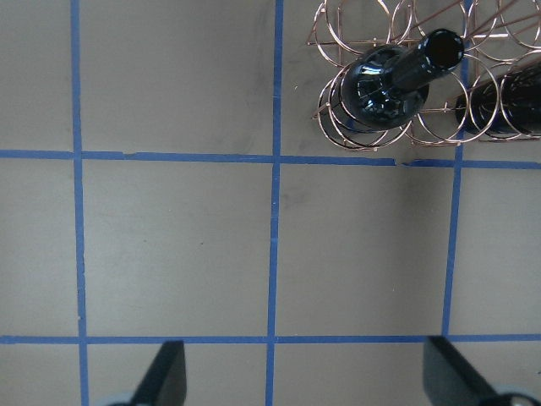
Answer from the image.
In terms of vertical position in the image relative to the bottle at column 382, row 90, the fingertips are further down.
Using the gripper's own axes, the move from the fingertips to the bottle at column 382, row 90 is 7.6 centimetres to the right, 13.4 centimetres up and 16.8 centimetres forward.
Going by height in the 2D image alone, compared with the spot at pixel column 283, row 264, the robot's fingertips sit lower.
